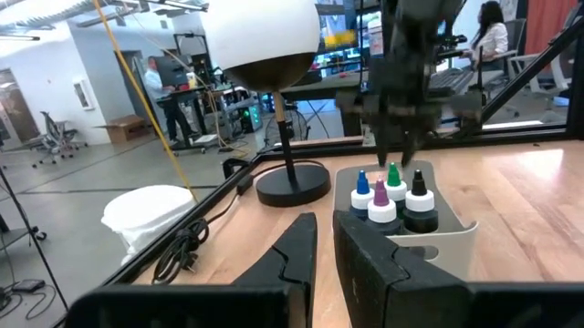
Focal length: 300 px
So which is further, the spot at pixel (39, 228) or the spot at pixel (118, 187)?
The spot at pixel (118, 187)
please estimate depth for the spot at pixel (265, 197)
Around 2 ft
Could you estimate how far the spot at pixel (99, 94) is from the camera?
Around 16 ft
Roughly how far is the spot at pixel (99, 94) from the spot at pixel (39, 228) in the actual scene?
Around 11 ft
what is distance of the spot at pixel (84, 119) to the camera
Around 17 ft
